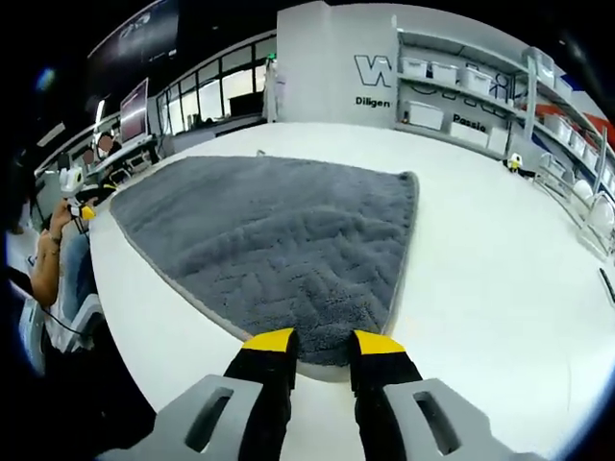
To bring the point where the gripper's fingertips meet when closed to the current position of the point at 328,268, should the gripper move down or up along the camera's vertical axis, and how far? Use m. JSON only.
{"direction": "up", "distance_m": 0.033}

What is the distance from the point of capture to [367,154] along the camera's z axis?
451mm

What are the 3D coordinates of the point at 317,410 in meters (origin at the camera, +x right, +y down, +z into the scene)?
(-0.001, 0.094, 0.082)

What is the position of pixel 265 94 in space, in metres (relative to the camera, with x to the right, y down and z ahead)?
(-0.718, -1.954, 2.181)

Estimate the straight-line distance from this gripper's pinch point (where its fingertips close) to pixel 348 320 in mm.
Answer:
10

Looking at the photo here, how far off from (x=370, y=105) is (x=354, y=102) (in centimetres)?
22.4

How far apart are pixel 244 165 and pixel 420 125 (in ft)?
7.091

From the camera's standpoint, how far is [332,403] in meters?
0.085

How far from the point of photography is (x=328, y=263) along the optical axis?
0.158 m

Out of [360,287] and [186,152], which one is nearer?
[360,287]

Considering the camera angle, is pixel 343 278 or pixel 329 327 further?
pixel 343 278

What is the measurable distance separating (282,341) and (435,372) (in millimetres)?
98

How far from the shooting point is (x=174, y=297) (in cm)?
14.0

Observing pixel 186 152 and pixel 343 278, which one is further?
pixel 186 152

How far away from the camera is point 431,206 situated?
0.828ft

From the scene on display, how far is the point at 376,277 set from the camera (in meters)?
0.148

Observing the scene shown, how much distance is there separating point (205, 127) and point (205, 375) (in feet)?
9.120

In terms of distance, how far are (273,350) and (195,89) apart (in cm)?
596.3

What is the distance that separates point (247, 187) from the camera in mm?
287

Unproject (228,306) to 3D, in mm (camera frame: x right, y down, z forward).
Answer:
(-66, 49, 132)

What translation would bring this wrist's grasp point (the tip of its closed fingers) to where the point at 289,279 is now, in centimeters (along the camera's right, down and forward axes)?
(-3.3, -2.5, 2.0)

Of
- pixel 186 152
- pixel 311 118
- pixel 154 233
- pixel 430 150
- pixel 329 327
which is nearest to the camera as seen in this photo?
pixel 329 327

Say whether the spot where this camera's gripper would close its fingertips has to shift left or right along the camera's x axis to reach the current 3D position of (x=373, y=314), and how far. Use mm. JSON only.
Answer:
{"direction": "right", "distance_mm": 25}

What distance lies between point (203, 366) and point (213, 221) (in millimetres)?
164

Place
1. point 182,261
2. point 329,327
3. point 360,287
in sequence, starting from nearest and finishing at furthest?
point 329,327 → point 360,287 → point 182,261

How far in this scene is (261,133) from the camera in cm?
76.9

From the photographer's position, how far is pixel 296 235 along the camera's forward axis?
0.601 ft
